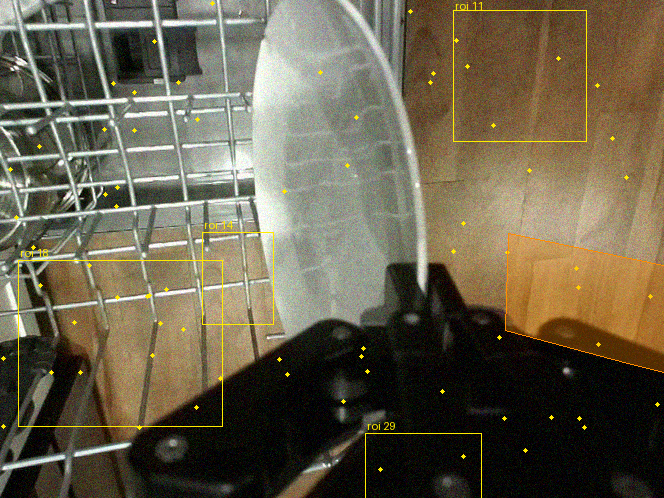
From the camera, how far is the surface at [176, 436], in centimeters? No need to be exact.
From the viewpoint of this photo, the surface at [176, 436] is 9cm away.
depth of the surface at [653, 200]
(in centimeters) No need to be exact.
The distance between the lens and the surface at [653, 200] is 122cm.
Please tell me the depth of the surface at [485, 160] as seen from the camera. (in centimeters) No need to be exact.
Seen from the camera, the surface at [485, 160] lies at a depth of 110cm.
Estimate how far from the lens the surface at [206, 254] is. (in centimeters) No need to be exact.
The z-distance from the camera to the surface at [206, 254] is 106cm.
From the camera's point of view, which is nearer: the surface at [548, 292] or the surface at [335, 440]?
Weighing the surface at [548, 292] against the surface at [335, 440] for camera distance, the nearer is the surface at [335, 440].
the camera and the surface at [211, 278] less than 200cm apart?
yes
